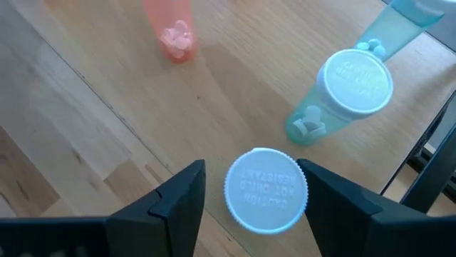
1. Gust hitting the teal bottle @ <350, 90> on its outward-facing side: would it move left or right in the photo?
Left
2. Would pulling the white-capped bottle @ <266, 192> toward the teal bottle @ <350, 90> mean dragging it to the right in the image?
Yes
